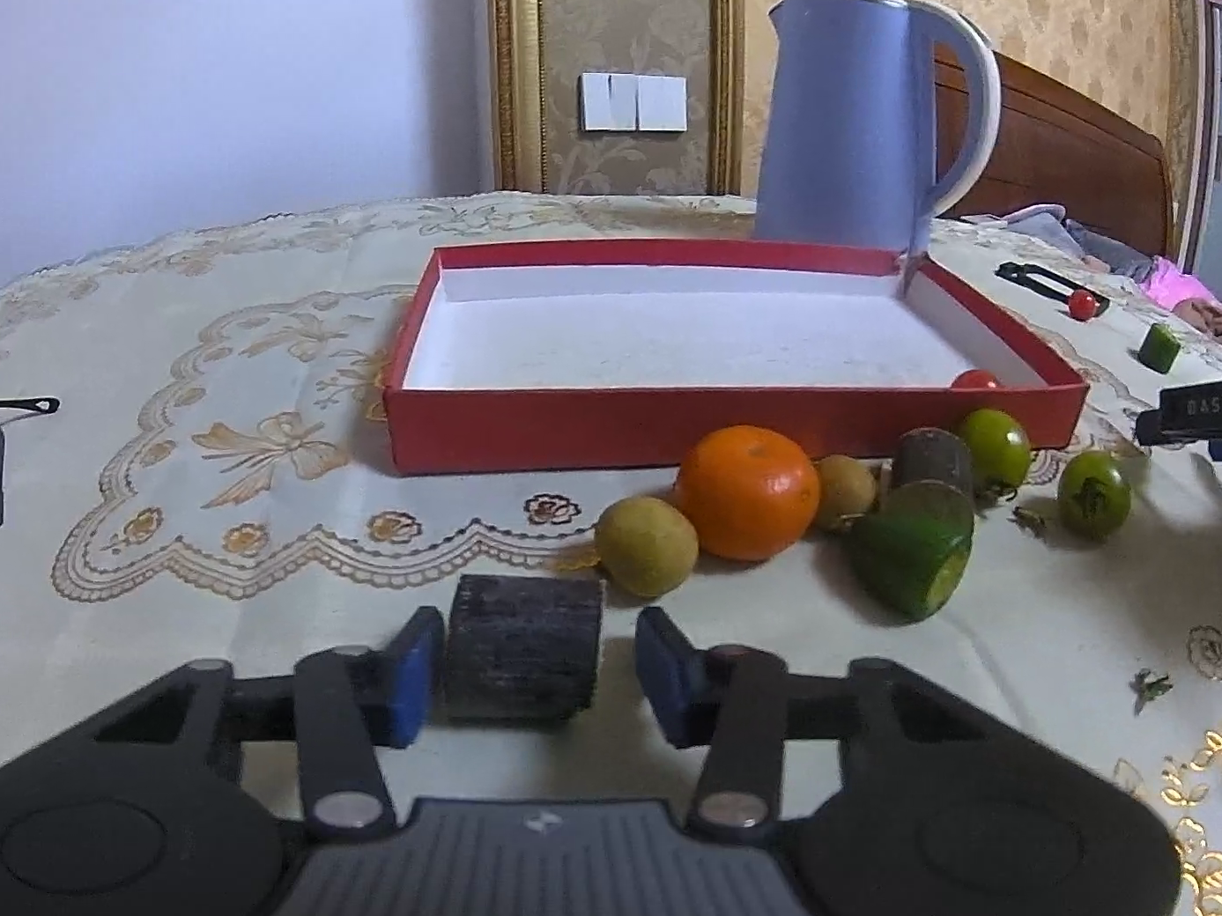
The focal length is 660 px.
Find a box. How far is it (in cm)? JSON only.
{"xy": [544, 352], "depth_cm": 31.2}
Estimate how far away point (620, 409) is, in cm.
21.5
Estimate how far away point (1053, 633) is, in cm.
15.3
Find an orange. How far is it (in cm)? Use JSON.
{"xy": [749, 488], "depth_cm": 17.7}
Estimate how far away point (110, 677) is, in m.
0.148
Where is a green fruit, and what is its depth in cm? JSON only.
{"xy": [647, 543], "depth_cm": 17.0}
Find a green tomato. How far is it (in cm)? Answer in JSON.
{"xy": [999, 448], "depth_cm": 19.6}
